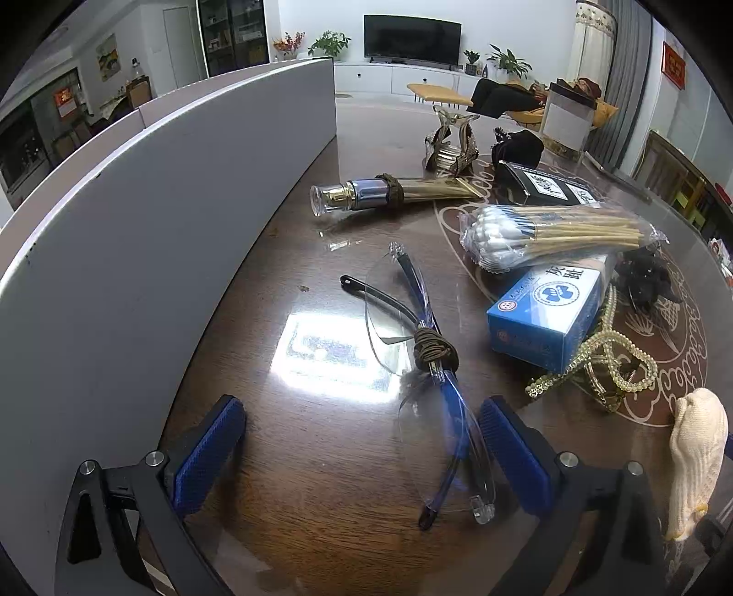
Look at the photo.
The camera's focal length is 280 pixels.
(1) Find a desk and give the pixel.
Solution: column 321, row 482
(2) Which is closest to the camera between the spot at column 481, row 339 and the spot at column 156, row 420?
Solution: the spot at column 156, row 420
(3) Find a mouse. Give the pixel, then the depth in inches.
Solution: no mouse in this image
